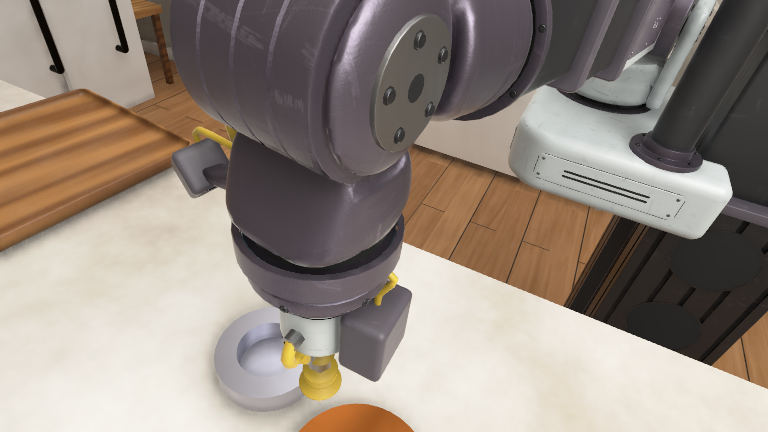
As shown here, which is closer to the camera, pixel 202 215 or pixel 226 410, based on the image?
pixel 226 410

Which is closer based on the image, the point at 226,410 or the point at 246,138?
the point at 246,138

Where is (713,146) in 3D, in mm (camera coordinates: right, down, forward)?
(451, -95, 604)

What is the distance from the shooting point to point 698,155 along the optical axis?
582 millimetres

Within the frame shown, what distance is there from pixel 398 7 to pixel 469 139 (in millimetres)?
2205

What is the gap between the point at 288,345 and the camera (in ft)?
0.648

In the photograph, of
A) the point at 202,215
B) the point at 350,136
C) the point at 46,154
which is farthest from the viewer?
the point at 46,154

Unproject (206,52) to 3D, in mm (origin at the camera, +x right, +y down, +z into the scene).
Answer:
(-47, -43, 117)

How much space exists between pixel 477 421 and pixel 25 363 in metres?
0.344

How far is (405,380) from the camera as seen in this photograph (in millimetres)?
352

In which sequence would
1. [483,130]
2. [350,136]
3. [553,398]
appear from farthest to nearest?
[483,130], [553,398], [350,136]

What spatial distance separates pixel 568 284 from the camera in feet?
5.735

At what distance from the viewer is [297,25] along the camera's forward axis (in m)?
0.100

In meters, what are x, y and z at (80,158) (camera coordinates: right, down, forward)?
(-0.361, -0.068, 0.524)

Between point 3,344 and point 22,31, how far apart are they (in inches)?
86.23

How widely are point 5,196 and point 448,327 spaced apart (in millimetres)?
474

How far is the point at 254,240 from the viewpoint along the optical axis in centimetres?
15.6

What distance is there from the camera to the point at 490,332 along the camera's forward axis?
0.396m

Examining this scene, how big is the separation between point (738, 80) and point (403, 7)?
682 mm

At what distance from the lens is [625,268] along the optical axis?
2.417 ft

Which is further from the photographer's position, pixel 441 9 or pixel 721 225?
pixel 721 225

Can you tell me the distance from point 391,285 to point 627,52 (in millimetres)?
354

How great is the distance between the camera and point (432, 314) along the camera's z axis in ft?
1.329
